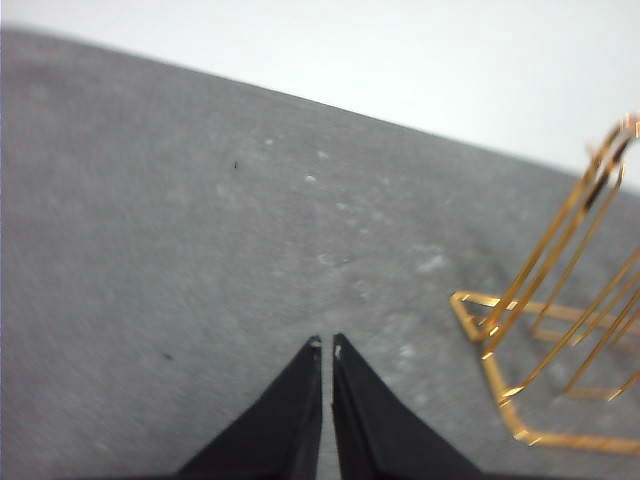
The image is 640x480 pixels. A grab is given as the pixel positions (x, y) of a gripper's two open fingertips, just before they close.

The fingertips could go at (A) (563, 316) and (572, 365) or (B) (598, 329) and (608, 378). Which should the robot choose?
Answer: A

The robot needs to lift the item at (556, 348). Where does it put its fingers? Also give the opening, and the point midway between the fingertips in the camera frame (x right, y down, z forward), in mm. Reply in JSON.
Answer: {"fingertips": [[553, 313], [583, 367]], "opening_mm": 51, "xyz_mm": [171, 70, 326]}

